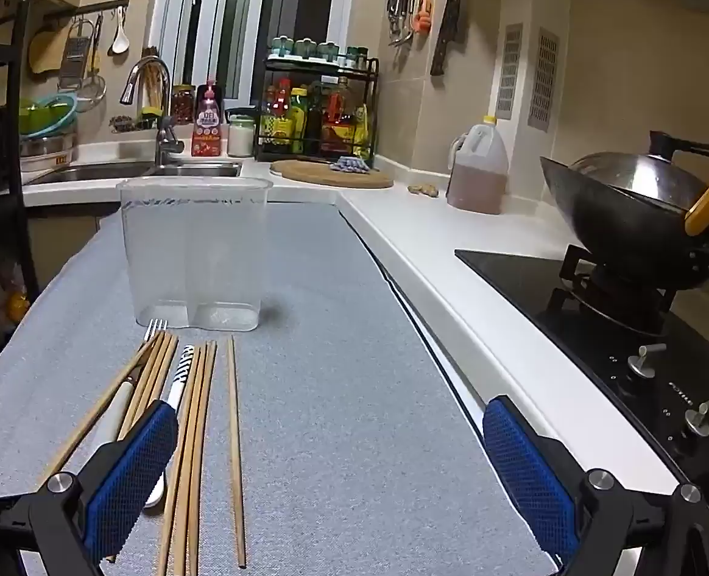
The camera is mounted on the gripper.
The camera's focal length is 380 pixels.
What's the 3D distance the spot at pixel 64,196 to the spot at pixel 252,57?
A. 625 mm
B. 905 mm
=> B.
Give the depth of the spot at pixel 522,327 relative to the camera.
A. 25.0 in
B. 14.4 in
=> B.
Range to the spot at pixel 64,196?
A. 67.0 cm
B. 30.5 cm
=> A.
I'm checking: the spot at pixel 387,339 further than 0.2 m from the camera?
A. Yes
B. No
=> A.
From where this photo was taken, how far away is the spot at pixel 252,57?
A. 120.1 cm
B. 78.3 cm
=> A.
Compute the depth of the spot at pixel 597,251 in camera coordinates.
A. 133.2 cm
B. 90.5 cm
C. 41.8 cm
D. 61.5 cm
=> C.
